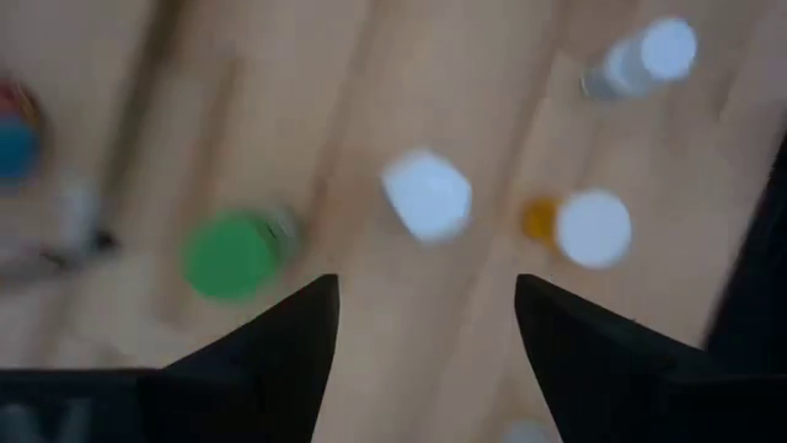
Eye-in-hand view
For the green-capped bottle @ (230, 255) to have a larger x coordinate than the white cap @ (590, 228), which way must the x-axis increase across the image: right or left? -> left
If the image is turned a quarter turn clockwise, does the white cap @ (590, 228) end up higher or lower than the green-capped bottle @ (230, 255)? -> lower
